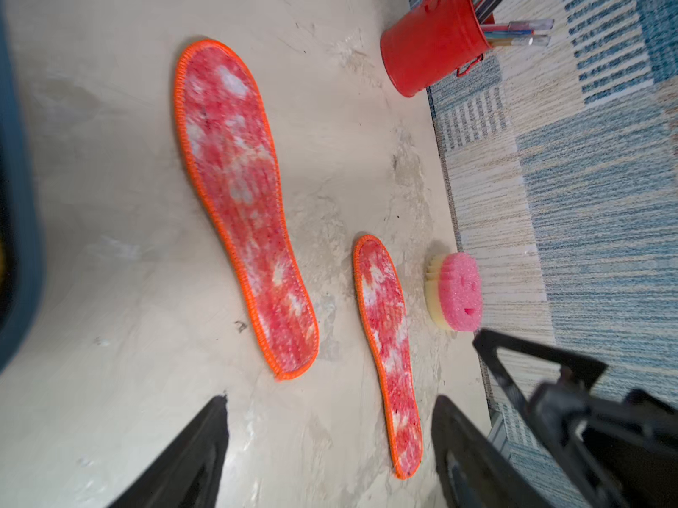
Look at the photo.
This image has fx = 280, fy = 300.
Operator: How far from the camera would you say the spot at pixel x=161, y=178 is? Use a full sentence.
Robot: The z-distance from the camera to the spot at pixel x=161, y=178 is 6.8 in.
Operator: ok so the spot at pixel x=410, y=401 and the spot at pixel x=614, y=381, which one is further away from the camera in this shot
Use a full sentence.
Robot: Between the spot at pixel x=614, y=381 and the spot at pixel x=410, y=401, the one that lies farther from the camera is the spot at pixel x=614, y=381.
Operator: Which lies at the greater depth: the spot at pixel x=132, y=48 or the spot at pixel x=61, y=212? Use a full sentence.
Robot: Between the spot at pixel x=132, y=48 and the spot at pixel x=61, y=212, the more distant from the lens is the spot at pixel x=132, y=48.
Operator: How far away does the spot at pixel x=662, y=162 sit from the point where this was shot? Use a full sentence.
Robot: The distance from the camera to the spot at pixel x=662, y=162 is 13.5 in.
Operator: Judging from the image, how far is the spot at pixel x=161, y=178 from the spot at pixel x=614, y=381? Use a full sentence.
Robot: Between the spot at pixel x=161, y=178 and the spot at pixel x=614, y=381, the distance is 22.6 in.
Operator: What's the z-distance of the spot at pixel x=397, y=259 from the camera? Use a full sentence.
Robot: The spot at pixel x=397, y=259 has a depth from the camera of 13.7 in.
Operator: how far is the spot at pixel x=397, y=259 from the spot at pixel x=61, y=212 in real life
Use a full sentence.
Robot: The 3D distance between the spot at pixel x=61, y=212 and the spot at pixel x=397, y=259 comes to 11.7 in.
